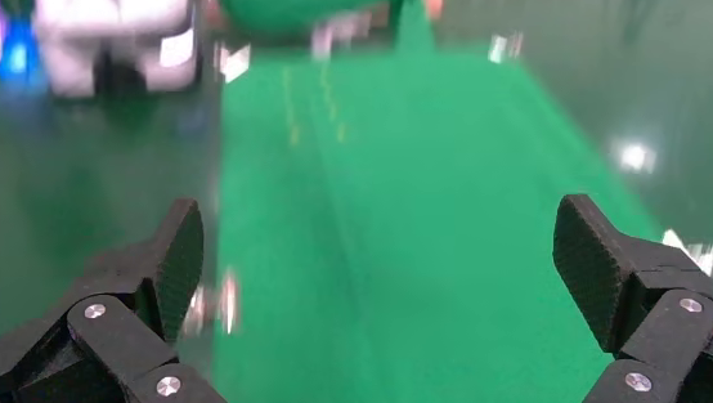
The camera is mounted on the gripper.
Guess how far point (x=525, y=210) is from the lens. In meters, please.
0.73 m

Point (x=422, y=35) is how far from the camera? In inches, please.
53 in

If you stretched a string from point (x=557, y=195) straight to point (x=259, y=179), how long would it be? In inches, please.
16 in

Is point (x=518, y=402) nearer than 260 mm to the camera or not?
no

